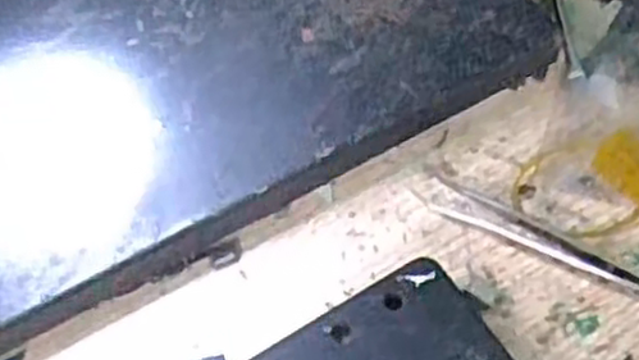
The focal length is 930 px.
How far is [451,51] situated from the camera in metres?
0.337

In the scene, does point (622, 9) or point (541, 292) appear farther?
point (622, 9)

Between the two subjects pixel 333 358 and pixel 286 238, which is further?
pixel 286 238

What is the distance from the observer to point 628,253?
0.322 m

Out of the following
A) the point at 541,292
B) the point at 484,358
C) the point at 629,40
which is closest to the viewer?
the point at 484,358

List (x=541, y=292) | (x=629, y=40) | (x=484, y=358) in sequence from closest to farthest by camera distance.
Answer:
1. (x=484, y=358)
2. (x=541, y=292)
3. (x=629, y=40)

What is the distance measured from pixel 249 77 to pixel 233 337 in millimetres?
92

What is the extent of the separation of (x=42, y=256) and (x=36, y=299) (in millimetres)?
14

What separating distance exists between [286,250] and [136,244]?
5.4 cm

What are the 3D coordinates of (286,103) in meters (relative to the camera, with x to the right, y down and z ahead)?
(-0.012, -0.027, 0.326)

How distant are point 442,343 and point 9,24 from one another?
198 millimetres

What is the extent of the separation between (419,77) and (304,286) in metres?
0.085

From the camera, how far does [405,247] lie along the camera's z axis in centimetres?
32.5

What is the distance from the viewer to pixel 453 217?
329 mm

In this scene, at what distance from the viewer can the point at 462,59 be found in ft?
1.098

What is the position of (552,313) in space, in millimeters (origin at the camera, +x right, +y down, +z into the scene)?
(78, 45, 312)

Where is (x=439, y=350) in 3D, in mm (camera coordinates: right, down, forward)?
(37, 53, 288)

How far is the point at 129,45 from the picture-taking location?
0.340 metres

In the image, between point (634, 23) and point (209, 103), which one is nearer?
point (209, 103)

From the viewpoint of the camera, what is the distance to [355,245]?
0.326 meters

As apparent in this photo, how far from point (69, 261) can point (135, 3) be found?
107 millimetres

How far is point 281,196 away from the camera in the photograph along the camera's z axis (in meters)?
0.314

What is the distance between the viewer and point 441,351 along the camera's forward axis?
0.944 feet
